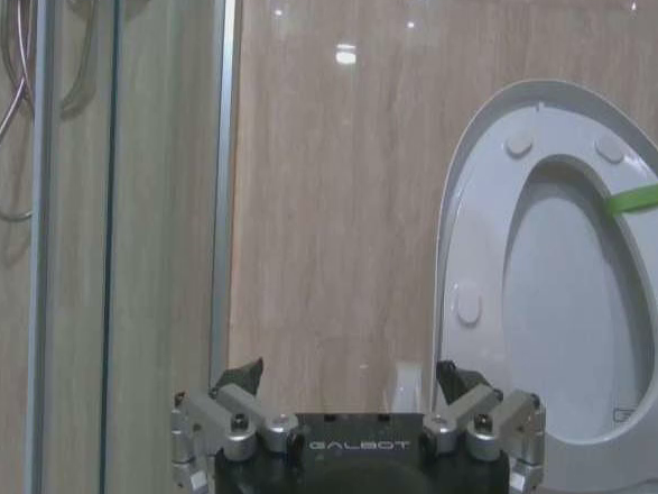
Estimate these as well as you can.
**Give me the depth of the green strap at (638, 197). Give it in meters.**
0.509

**Give me the depth of the lid at (500, 208). Give it in meters.**
0.529

**Give me the depth of pixel (82, 176). Give it in meters.**
0.866

